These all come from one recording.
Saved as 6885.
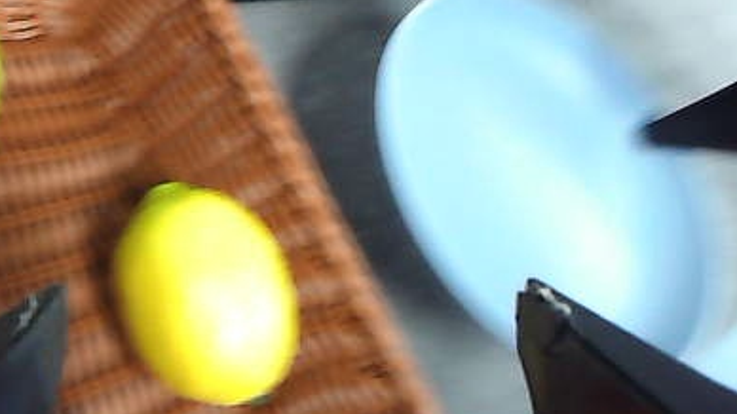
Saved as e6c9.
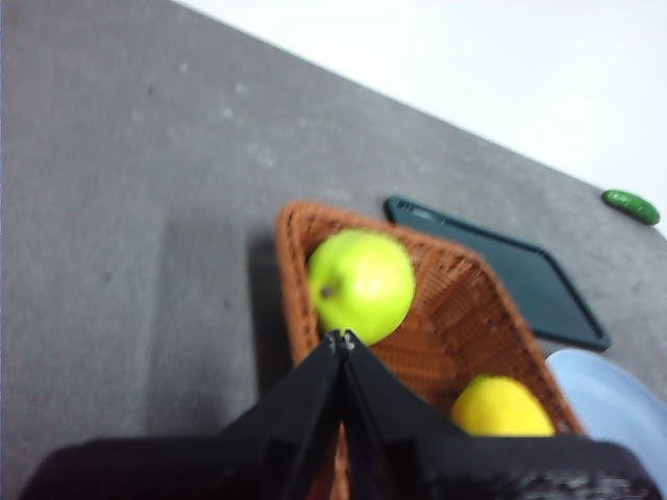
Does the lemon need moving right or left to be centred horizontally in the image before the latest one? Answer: right
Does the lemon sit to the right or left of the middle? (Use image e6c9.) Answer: right
